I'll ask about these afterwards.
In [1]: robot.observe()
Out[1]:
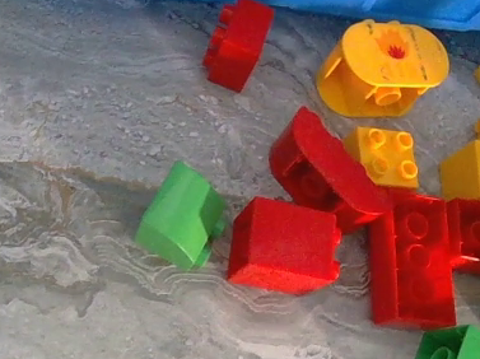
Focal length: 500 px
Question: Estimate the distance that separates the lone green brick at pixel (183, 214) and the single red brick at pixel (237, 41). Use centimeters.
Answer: 9.3

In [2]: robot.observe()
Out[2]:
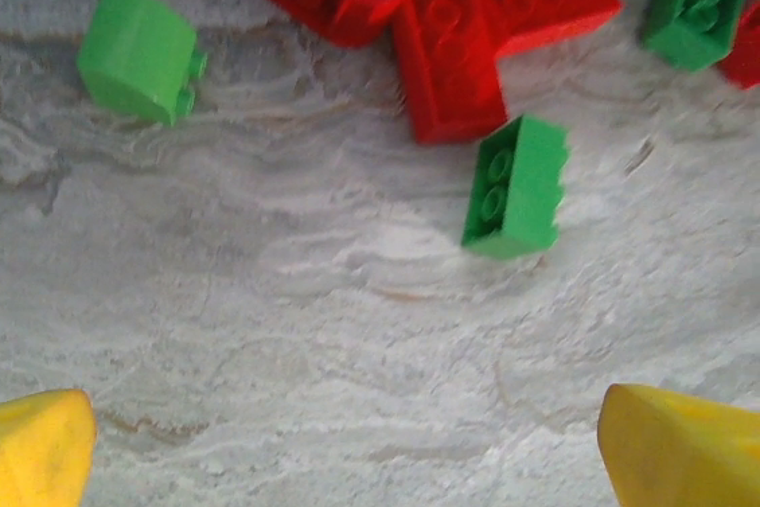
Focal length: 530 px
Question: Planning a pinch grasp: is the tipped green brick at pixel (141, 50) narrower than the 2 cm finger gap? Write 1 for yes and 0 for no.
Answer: 0

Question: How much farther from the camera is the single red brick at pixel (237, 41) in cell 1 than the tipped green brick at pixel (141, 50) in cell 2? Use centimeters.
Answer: 7.0

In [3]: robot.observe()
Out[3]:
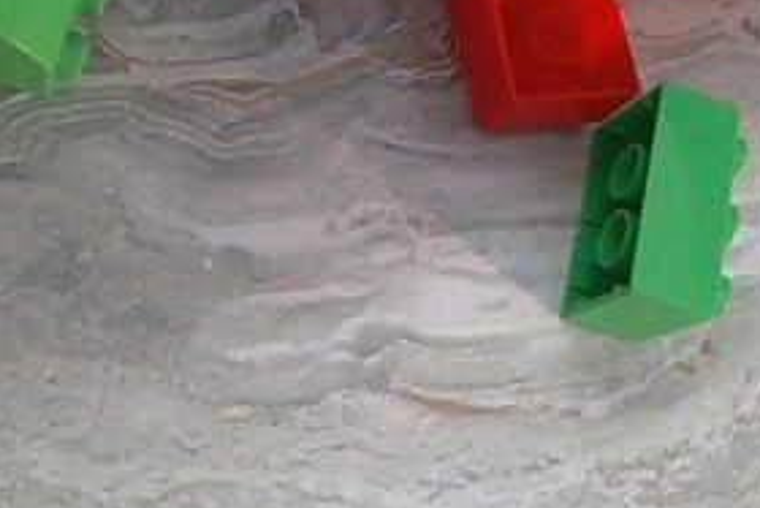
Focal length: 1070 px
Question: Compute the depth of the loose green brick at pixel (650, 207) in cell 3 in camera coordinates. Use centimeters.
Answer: 21.5

